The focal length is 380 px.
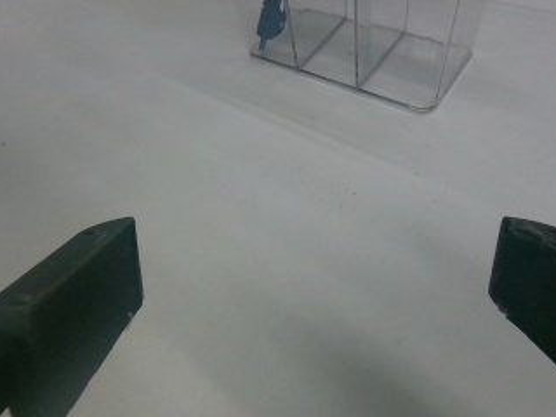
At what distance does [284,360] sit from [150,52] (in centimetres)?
23.2

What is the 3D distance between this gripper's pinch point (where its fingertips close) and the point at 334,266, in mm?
53

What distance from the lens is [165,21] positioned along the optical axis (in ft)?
0.951

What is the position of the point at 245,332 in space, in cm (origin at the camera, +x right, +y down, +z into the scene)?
(-1.3, 5.0, 15.3)

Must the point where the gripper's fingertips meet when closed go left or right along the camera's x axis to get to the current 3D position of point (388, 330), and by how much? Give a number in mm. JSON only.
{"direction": "right", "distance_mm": 33}

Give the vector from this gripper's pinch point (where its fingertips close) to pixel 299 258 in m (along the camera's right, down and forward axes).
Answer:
(0.000, 0.013, 0.053)

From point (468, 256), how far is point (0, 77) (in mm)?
344

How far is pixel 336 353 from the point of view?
14.2 cm

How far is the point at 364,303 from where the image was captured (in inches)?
5.92

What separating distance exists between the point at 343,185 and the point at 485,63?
0.362ft

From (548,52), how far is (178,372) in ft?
0.796

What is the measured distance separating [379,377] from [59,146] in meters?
0.223

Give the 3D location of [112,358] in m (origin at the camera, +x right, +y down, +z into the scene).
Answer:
(-0.069, 0.063, 0.157)

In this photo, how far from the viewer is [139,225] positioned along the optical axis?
0.191m

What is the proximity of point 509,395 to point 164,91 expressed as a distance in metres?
0.238

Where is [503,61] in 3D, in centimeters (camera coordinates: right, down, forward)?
(12.3, -8.0, 20.4)

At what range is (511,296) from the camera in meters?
0.084

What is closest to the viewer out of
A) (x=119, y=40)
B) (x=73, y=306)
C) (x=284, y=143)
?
(x=73, y=306)

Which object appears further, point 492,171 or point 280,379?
point 492,171

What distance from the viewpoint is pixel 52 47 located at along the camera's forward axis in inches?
11.78

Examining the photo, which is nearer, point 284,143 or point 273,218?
point 273,218

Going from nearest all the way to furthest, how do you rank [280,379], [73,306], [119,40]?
[73,306]
[280,379]
[119,40]

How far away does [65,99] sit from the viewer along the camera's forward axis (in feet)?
0.849

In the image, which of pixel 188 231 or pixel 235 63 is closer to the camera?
pixel 188 231

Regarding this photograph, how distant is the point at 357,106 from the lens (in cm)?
20.7

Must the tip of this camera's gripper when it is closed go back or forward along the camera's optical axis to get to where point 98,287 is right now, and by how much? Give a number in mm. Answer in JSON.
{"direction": "back", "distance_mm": 40}

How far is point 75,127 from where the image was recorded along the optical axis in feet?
0.790
